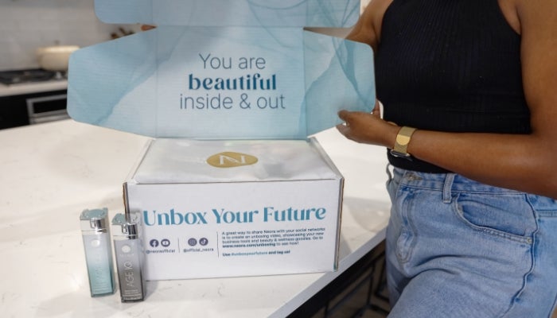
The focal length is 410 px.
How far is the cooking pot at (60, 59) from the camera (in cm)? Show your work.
Edge pixels: (37, 49), (78, 49)
True span ≈ 28.8 cm
Span in pixels = 78 - 37 = 41 px
Depth = focal length * true span / span in pixels = 410 * 28.8 / 41 = 288.0 cm
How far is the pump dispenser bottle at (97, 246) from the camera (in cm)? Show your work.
Edge pixels: (93, 209), (102, 296)
True span ≈ 13.2 cm
Span in pixels = sqrt((102 - 93)^2 + (296 - 209)^2) = 87 px
Depth = focal length * true span / span in pixels = 410 * 13.2 / 87 = 62.2 cm
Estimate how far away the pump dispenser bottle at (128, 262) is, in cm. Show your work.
Edge pixels: (124, 214), (130, 302)
True span ≈ 13.2 cm
Span in pixels = sqrt((130 - 124)^2 + (302 - 214)^2) = 88 px
Depth = focal length * true span / span in pixels = 410 * 13.2 / 88 = 61.5 cm
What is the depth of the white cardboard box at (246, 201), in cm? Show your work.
Edge pixels: (124, 207), (342, 207)
True span ≈ 34.8 cm
Span in pixels = 342 - 124 = 218 px
Depth = focal length * true span / span in pixels = 410 * 34.8 / 218 = 65.4 cm
